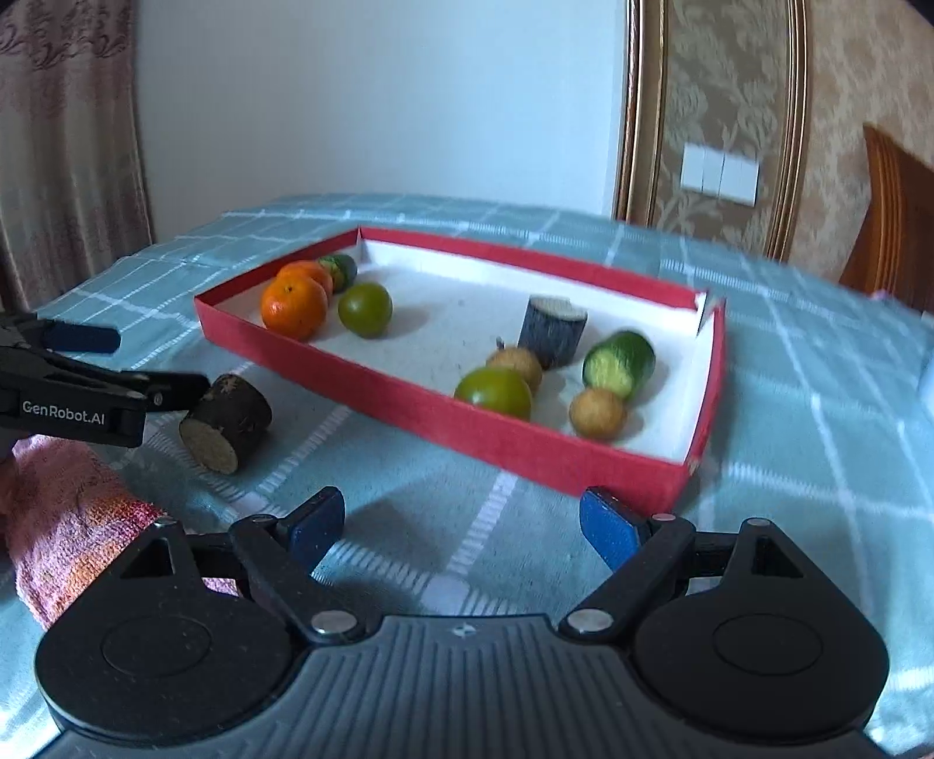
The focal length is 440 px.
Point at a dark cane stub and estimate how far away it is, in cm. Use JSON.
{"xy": [551, 330], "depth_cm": 23.3}
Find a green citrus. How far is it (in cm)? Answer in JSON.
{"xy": [365, 309], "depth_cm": 25.6}
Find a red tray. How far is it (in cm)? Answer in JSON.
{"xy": [443, 408], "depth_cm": 17.2}
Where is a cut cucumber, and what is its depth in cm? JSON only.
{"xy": [620, 363], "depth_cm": 20.5}
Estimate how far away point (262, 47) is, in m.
0.700
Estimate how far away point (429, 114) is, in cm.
77.4
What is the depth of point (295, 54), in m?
0.712
